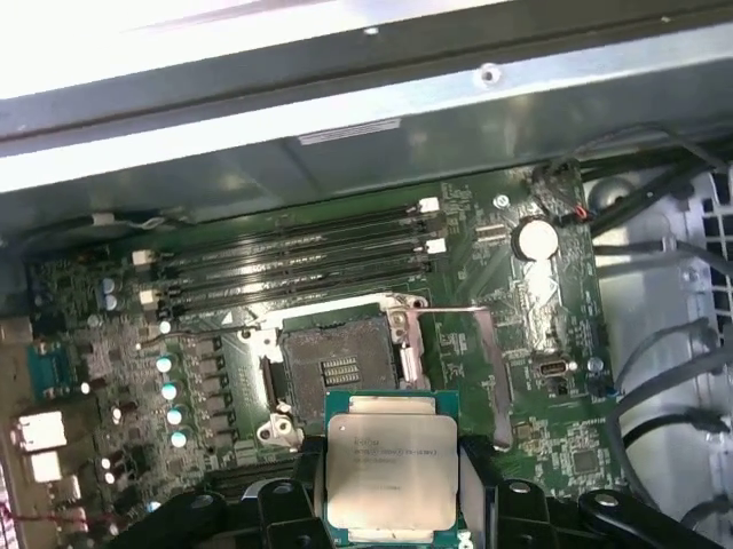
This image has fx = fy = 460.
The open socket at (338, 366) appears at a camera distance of 24.4 cm.
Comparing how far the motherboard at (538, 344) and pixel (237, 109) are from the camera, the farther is the motherboard at (538, 344).
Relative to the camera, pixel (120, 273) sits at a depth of 24.8 cm.
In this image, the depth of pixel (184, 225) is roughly 24.5 cm.
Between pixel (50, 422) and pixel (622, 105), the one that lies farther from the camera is pixel (50, 422).
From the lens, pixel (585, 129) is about 18.5 cm away.
